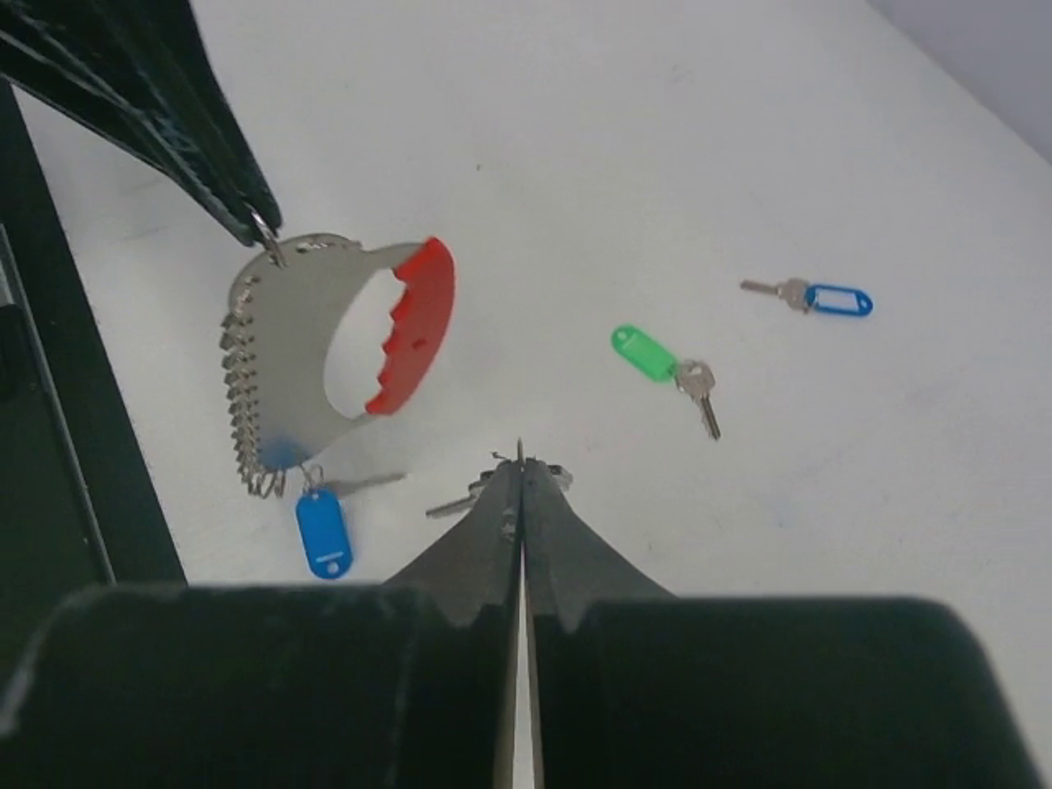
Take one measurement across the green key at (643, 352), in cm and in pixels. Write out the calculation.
True size ≈ 4.7 cm
Endpoints: (614, 330), (673, 375)
Size in pixels = √((673 − 614)² + (375 − 330)²) = 74 px
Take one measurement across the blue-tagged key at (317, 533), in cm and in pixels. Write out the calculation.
True size ≈ 2.3 cm
Endpoints: (301, 538), (345, 527)
Size in pixels = √((345 − 301)² + (538 − 527)²) = 45 px
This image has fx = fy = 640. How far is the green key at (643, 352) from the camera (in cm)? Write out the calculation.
Depth = focal length × true size / size in pixels = 640 × 4.7 / 74 = 40.6 cm
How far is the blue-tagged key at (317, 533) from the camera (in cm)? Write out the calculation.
Depth = focal length × true size / size in pixels = 640 × 2.3 / 45 = 32.7 cm
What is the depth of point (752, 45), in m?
0.551
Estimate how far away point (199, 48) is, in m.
0.145
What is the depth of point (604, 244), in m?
0.446
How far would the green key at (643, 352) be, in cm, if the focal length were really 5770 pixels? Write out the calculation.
Depth = focal length × true size / size in pixels = 5770 × 4.7 / 74 = 366.5 cm
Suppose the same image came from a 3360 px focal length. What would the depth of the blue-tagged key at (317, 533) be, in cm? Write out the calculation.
Depth = focal length × true size / size in pixels = 3360 × 2.3 / 45 = 171.7 cm
